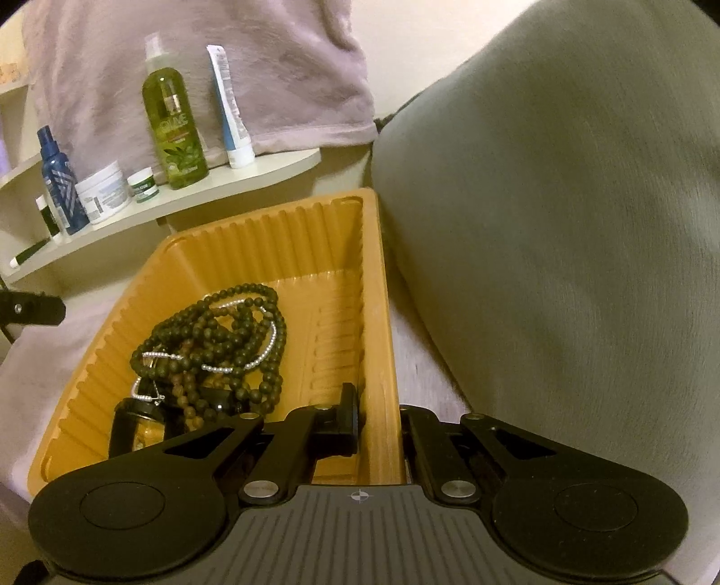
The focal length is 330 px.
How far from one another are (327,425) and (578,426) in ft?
0.340

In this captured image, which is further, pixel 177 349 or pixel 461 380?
pixel 177 349

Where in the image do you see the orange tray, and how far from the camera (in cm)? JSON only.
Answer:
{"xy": [314, 216], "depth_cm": 27.8}

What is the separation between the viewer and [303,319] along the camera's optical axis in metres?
0.266

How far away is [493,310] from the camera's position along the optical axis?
0.511ft

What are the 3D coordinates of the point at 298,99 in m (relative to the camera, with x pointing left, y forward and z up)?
(0.064, 0.303, 0.222)

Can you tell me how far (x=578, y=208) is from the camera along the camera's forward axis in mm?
103

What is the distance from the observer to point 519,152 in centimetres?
12.4

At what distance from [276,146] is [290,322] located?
200 millimetres

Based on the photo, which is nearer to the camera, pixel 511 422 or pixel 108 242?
pixel 511 422

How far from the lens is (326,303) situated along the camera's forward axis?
27.7 centimetres

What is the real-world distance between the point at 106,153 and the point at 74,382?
0.311 meters

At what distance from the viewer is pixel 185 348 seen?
0.216 meters

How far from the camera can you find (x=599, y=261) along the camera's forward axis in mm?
99

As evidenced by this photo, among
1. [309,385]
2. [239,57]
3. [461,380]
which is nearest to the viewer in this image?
[461,380]

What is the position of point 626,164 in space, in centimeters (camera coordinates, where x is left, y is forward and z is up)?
(-9.1, 8.0, 5.0)

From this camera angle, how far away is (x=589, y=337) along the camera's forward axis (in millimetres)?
108

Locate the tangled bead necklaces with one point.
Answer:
(216, 333)

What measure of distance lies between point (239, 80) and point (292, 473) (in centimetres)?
36.9
